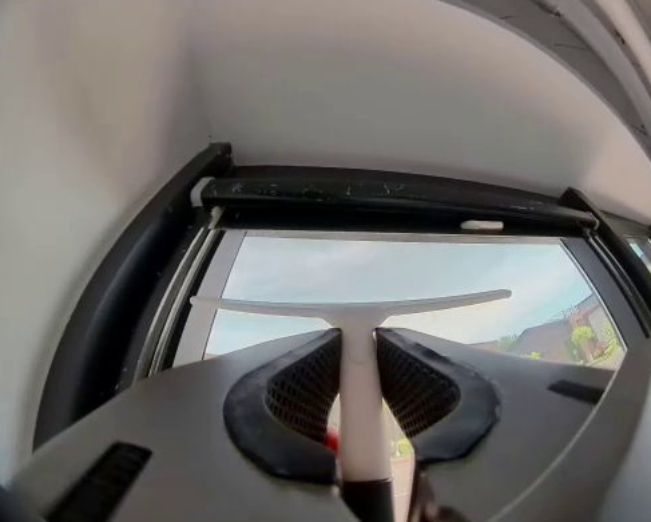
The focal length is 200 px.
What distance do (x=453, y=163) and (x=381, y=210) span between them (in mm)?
230

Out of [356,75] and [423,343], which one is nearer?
[423,343]

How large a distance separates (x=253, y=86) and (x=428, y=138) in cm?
30.6

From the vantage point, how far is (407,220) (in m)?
0.243

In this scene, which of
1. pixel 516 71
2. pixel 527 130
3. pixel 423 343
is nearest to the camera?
pixel 423 343

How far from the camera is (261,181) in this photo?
9.82 inches

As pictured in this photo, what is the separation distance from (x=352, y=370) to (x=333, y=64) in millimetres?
354

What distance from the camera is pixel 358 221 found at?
0.245 m

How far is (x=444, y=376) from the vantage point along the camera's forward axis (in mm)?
63

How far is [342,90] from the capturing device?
9.42 inches

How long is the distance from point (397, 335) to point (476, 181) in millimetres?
429

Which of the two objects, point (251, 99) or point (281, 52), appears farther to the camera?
point (251, 99)

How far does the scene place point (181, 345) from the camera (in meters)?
0.182

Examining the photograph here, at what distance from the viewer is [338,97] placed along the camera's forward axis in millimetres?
248

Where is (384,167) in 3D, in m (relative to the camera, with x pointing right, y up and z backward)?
(0.108, 0.175, -0.342)

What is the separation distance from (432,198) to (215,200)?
28.5cm

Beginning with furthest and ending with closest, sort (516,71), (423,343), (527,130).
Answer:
(527,130) → (516,71) → (423,343)

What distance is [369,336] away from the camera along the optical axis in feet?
0.370

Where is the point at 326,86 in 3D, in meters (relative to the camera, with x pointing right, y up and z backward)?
(-0.007, 0.258, -0.236)

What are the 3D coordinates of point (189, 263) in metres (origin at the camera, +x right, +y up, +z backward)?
(-0.151, -0.006, -0.209)

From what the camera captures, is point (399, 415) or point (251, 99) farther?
point (251, 99)

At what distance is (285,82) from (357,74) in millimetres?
110

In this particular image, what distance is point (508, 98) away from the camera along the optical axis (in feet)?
0.627
